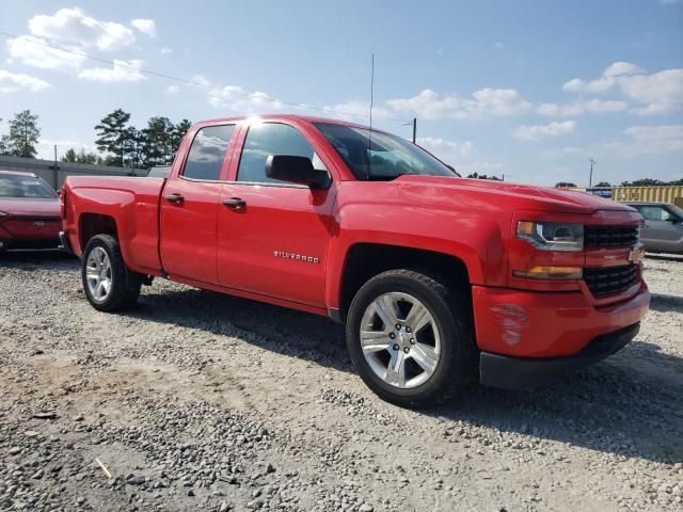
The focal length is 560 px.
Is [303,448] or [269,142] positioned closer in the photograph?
[303,448]

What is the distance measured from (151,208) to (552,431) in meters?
3.82

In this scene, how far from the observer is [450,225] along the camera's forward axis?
3.21 m

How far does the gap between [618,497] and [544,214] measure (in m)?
1.41

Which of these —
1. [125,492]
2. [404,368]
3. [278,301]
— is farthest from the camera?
[278,301]

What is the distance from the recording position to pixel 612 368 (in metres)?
4.36

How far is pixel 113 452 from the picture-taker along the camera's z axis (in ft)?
9.09

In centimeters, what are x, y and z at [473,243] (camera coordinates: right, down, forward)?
(73, -7, 311)

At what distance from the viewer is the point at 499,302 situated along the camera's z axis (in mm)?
3053

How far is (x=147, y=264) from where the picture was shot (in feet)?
17.2

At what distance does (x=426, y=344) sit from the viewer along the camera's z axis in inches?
134

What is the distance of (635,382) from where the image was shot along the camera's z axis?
407cm

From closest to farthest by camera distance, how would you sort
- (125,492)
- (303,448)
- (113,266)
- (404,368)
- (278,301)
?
(125,492)
(303,448)
(404,368)
(278,301)
(113,266)

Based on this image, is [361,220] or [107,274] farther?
[107,274]

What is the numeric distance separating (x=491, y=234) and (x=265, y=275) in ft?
6.00

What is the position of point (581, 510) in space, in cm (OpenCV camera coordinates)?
(104, 111, 243)

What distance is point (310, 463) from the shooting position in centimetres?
274

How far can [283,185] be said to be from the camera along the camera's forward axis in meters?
4.16

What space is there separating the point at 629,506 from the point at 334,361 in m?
2.32

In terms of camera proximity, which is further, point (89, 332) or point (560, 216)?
point (89, 332)

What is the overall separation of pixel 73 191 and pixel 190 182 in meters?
1.95

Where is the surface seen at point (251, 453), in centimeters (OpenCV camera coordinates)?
(-45, 100, 281)

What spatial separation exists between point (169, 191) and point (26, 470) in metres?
2.90
